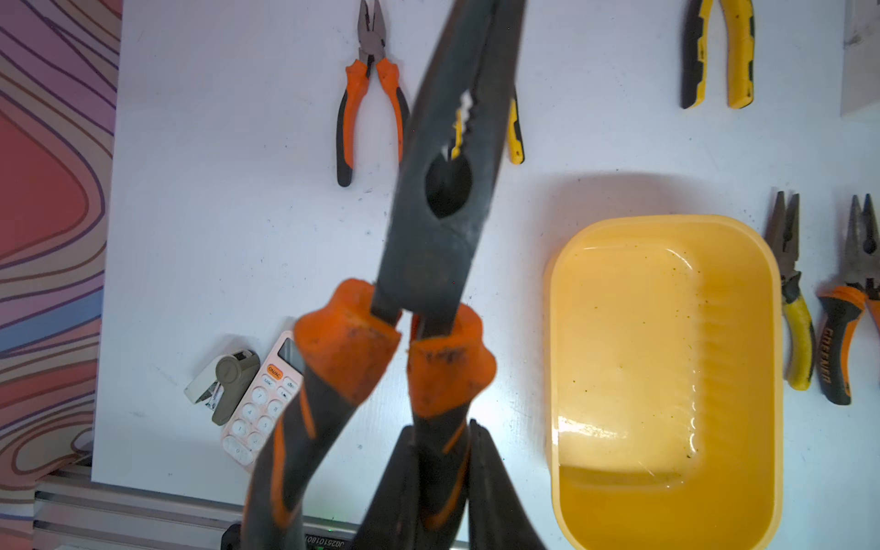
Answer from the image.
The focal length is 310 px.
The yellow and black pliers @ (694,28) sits 27 cm from the camera.
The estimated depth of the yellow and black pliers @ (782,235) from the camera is 27 cm.
